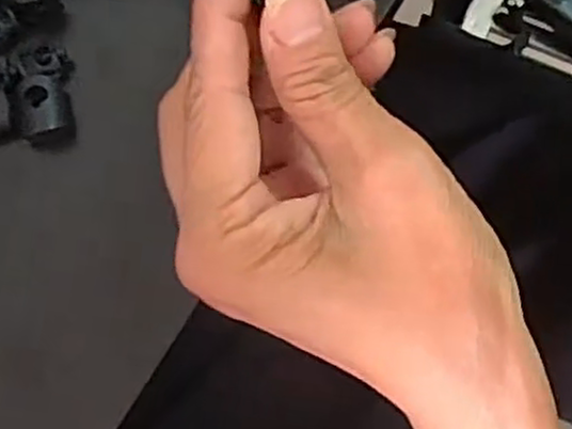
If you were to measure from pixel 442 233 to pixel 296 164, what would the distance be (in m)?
0.058

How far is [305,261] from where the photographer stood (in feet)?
0.600

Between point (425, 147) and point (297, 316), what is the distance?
2.06 inches

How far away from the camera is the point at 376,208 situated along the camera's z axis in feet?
0.596

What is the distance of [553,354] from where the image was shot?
1.162 ft

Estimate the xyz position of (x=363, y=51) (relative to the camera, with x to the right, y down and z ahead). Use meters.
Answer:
(0.022, -0.046, 0.217)

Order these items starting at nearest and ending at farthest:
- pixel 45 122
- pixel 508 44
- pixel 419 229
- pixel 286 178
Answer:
pixel 419 229, pixel 286 178, pixel 45 122, pixel 508 44

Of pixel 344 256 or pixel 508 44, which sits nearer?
pixel 344 256

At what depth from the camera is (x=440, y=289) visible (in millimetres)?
182

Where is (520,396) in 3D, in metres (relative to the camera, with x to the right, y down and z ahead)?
(0.058, 0.045, 0.191)

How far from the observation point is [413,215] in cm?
18.1

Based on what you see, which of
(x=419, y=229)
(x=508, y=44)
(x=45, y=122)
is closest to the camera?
(x=419, y=229)

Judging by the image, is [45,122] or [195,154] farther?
[45,122]

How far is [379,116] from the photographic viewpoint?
7.52 inches

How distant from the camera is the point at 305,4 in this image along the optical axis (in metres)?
0.190

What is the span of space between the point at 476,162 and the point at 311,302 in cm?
30.1

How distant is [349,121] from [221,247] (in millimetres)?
44

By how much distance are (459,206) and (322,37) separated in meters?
0.055

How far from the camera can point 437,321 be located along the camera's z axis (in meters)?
0.183

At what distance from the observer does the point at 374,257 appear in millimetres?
181

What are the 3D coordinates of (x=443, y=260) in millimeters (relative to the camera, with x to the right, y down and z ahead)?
(37, 11, 182)
